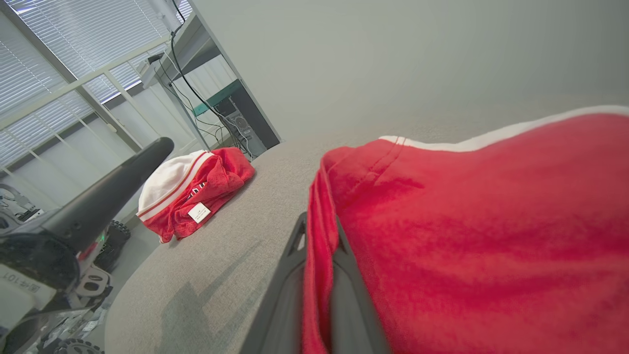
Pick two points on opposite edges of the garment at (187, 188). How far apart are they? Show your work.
Real size ~ 18.9 cm
Opposite edges: (146, 226), (234, 147)
Size in pixels = sqrt((234 - 146)**2 + (226 - 147)**2) = 118 px
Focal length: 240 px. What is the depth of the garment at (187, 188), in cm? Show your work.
Distance from the camera = focal length * real size / size in pixels = 240 * 18.9 / 118 = 38.4 cm
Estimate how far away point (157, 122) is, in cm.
227.7
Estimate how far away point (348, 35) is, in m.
0.568
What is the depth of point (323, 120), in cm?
80.5
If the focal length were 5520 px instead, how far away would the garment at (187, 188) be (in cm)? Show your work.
Distance from the camera = focal length * real size / size in pixels = 5520 * 18.9 / 118 = 884.1 cm
